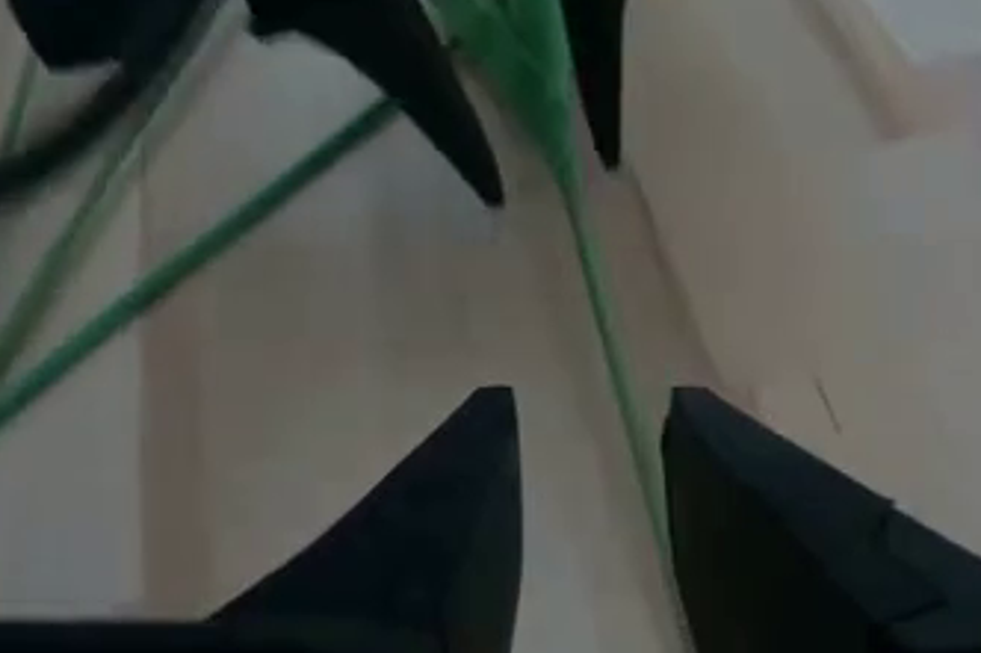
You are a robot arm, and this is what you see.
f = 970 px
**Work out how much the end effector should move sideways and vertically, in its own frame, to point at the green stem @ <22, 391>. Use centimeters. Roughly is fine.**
left by 13 centimeters, down by 6 centimeters

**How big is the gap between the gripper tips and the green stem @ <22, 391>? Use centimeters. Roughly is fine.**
19 centimeters

